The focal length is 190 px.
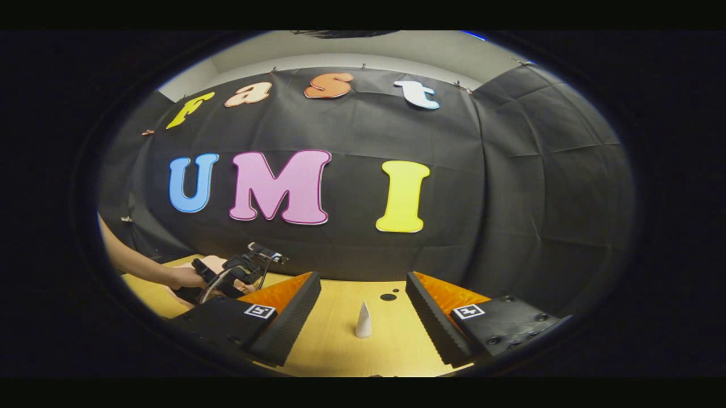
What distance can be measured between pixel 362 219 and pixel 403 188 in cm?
18.1

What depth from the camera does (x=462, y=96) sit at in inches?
26.91

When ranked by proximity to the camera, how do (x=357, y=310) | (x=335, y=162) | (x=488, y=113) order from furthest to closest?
(x=488, y=113) → (x=335, y=162) → (x=357, y=310)

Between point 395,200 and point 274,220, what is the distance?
41.0 centimetres

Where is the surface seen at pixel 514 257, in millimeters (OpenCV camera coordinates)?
(608, 225, 514)

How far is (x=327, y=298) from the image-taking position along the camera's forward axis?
0.529 metres

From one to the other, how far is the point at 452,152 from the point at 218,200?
3.079 ft

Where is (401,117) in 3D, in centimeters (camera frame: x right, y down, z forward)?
(14.9, -40.7, 61.2)

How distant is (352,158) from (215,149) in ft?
1.869

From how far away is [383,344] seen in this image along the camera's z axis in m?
0.316

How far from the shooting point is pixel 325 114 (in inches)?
22.64

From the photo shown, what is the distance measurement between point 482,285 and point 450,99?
3.243 feet

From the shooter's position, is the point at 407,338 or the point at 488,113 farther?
the point at 488,113

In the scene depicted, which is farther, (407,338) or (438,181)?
(438,181)

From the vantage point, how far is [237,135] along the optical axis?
52.3cm

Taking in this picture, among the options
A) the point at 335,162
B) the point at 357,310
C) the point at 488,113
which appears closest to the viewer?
the point at 357,310

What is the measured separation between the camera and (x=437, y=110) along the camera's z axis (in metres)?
0.641

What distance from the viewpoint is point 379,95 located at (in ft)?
2.001

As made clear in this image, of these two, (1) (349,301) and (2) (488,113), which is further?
(2) (488,113)

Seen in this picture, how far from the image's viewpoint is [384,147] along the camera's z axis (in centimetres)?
59.3

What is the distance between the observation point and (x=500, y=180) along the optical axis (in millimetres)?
603

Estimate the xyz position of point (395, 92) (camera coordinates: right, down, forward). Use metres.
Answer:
(0.135, -0.574, 0.621)

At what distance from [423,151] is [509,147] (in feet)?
1.482
